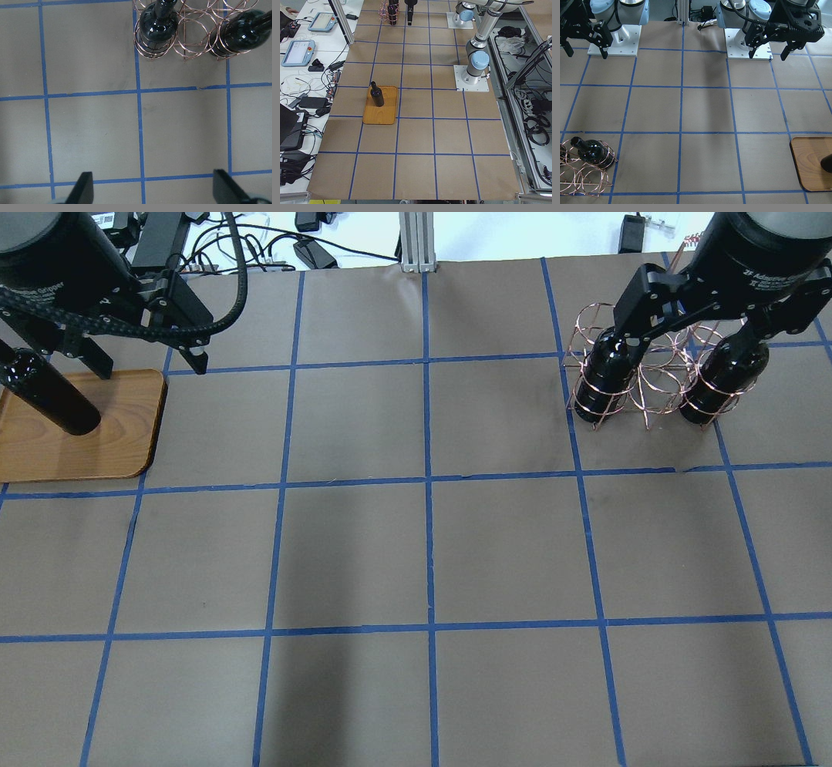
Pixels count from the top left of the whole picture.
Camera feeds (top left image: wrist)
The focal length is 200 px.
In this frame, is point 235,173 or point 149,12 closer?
point 149,12

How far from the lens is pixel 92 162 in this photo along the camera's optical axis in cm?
52.9

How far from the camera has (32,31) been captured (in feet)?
1.67

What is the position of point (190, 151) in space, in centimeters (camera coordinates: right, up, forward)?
(13.9, -13.7, 53.1)

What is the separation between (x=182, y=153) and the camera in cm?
53.1

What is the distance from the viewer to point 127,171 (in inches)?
20.94

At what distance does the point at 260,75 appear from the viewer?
0.52m

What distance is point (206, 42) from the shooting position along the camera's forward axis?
0.47 meters

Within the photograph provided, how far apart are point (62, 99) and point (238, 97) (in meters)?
0.47

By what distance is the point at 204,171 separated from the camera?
1.754 feet

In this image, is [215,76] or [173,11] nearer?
[173,11]

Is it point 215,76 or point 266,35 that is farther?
point 215,76

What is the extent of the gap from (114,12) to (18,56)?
0.28 m

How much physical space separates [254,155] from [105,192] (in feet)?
1.38

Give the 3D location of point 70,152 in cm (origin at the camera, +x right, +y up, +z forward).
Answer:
(-18.3, -13.9, 52.7)

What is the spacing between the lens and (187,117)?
1.725ft

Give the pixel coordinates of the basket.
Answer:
(195,34)

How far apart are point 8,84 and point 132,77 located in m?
0.33
